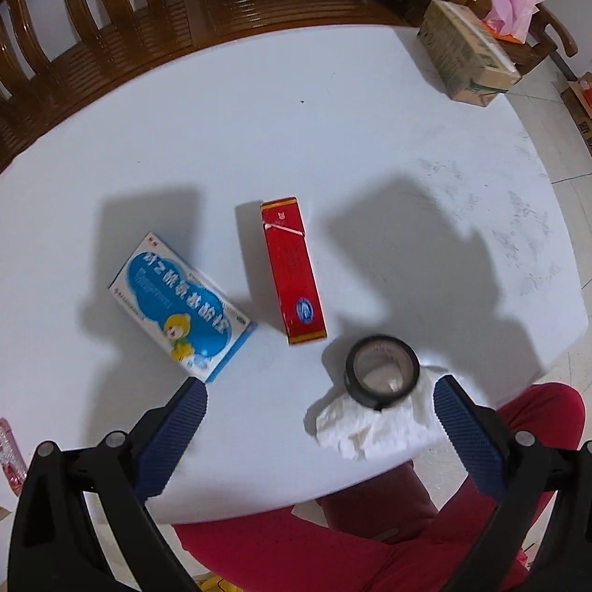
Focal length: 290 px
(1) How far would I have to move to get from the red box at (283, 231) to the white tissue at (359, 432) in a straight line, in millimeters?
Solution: ~164 millimeters
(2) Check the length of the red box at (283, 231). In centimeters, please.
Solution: 8.6 centimeters.
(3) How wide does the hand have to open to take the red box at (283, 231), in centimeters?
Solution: My estimate is 2.3 centimeters.
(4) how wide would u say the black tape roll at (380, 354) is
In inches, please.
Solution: 2.2 inches wide.
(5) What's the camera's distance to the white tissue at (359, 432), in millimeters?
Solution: Close to 212 millimeters.
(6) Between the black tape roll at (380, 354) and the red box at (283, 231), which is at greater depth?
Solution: It would be the black tape roll.
